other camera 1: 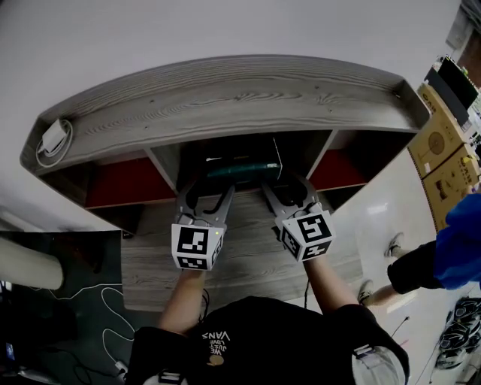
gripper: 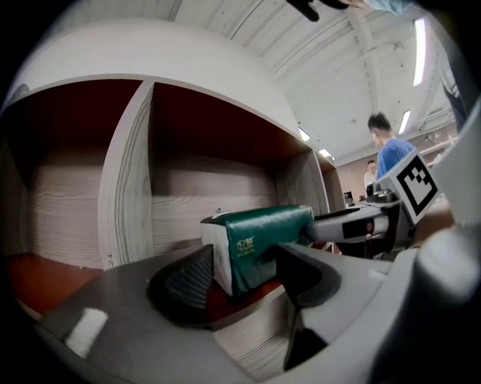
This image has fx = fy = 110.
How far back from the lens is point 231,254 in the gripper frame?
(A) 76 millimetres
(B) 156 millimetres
(A) 76 millimetres
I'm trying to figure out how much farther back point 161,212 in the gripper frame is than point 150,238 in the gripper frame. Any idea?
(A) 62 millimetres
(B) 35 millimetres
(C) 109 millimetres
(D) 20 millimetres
(B) 35 millimetres
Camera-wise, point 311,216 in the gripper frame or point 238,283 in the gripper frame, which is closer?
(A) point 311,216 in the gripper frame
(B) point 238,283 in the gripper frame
(B) point 238,283 in the gripper frame
